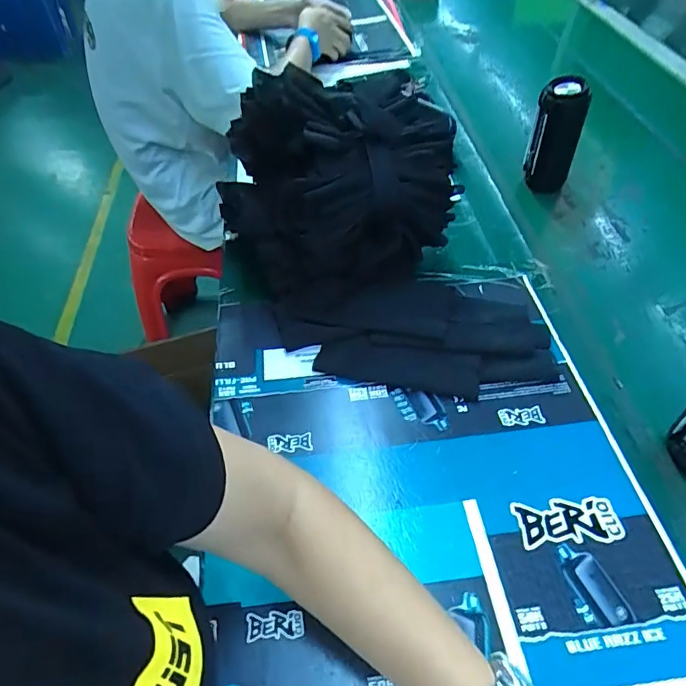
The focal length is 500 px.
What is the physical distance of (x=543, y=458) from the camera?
1.476 feet

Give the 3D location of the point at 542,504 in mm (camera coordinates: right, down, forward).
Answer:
(170, 138, 424)

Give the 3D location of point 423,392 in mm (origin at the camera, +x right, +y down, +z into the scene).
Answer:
(81, 49, 500)

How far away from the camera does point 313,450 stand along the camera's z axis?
1.520 ft

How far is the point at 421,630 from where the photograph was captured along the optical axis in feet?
0.959

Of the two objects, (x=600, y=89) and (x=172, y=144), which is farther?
(x=600, y=89)

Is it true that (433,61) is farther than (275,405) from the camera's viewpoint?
Yes

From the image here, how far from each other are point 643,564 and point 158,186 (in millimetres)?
931

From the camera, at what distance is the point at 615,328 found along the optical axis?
1.820 ft

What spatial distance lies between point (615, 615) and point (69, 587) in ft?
1.218

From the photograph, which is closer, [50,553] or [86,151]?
[50,553]

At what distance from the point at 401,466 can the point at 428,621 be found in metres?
0.165

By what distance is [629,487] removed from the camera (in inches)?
17.01

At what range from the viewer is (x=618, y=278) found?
59.6cm

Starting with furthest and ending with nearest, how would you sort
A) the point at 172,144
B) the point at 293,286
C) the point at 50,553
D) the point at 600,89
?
the point at 600,89, the point at 172,144, the point at 293,286, the point at 50,553

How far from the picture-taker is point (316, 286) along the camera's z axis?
0.542 metres

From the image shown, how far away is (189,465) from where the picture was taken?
0.253 meters

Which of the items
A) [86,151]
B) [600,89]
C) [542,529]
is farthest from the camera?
[86,151]

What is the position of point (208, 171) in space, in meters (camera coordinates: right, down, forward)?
(-0.259, -0.332, 0.959)

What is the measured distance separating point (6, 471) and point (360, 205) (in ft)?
1.212

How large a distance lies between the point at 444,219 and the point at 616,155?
43.0 cm

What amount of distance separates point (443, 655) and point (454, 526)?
138mm

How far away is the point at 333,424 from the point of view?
0.479 m
